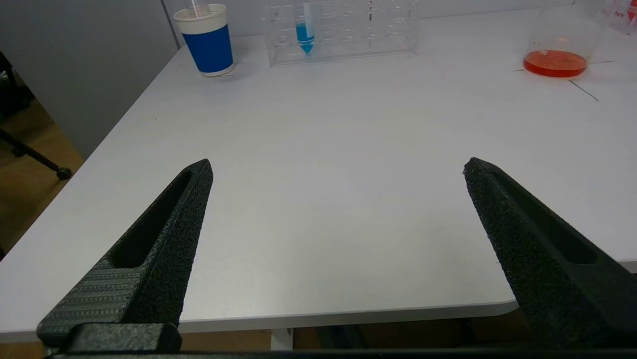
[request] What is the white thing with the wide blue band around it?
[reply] It is a paper cup.
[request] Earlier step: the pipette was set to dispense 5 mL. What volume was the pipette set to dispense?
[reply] The pipette was set to dispense 5 mL.
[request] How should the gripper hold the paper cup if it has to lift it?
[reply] Gently, keeping it upright.
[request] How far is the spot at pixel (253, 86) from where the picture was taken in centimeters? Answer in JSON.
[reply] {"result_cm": 49.2}
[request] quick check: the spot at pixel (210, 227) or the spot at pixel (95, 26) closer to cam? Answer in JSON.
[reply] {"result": "spot at pixel (210, 227)"}
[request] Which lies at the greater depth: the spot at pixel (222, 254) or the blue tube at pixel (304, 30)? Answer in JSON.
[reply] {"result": "blue tube at pixel (304, 30)"}
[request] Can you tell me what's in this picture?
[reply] A robot gripper's two dark fingers reach over a white table that has a paper cup, a clear rack holding a tube of blue liquid, and a clear container of red liquid near its far edge.
